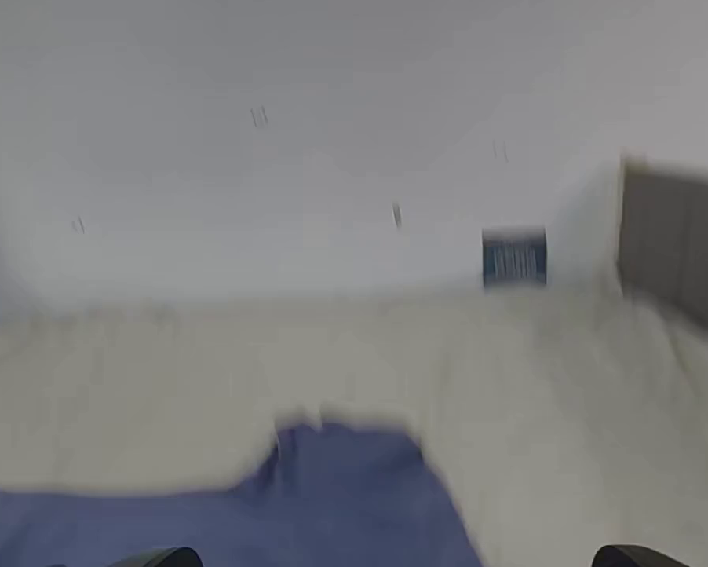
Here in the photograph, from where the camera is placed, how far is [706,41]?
0.914m

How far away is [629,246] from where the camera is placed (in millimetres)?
946

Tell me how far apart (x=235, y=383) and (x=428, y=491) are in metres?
0.397

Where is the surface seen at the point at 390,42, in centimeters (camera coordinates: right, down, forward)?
(7.7, -61.7, 103.9)

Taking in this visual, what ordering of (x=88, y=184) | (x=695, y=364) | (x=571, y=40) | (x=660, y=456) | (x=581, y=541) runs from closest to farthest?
(x=581, y=541), (x=660, y=456), (x=695, y=364), (x=571, y=40), (x=88, y=184)

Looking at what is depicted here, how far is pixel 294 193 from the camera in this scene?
117.0 cm

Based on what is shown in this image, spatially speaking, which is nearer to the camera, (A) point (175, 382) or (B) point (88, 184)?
(A) point (175, 382)

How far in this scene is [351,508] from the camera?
41.5 centimetres

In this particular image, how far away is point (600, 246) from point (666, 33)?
678 mm

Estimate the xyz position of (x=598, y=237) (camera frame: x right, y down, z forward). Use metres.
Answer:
(0.676, -0.147, 1.122)

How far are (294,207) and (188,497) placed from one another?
85.5 cm

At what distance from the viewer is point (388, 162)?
1.129m

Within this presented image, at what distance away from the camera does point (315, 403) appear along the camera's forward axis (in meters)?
0.623

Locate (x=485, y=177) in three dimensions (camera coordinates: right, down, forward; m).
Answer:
(0.335, -0.284, 1.115)

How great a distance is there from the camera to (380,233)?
46.51 inches

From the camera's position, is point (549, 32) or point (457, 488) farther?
point (549, 32)

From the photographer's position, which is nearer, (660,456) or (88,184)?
(660,456)

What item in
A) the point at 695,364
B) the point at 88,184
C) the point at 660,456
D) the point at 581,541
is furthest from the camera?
the point at 88,184

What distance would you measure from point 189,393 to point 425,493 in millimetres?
438

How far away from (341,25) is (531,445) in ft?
3.455

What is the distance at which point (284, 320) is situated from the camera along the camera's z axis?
3.223ft

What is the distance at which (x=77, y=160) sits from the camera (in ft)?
3.892

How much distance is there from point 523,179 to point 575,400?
0.728 metres
